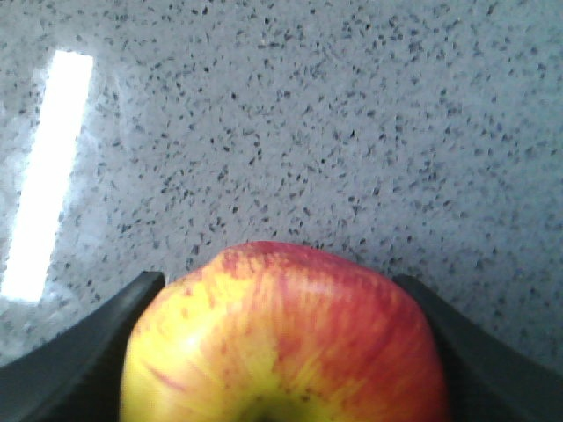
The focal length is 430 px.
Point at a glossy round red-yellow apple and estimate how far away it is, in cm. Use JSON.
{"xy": [280, 331], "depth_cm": 7.9}
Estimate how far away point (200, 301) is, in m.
0.083
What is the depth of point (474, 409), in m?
0.081
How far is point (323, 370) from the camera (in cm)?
7.9
